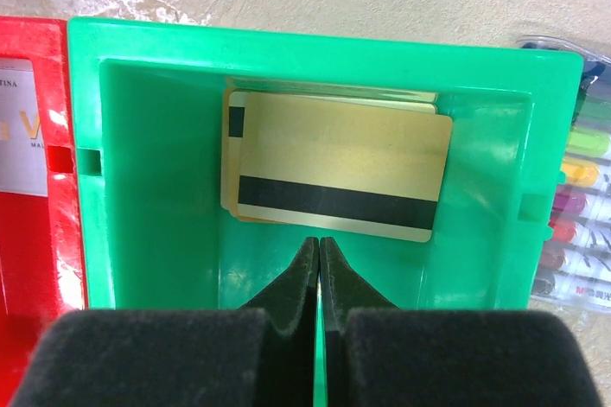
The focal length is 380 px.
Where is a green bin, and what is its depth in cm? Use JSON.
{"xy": [175, 256], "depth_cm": 13.6}
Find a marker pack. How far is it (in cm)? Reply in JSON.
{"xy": [610, 268], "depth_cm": 15.5}
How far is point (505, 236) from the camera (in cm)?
9.3
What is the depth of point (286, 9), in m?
0.157
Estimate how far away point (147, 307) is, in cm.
12.2
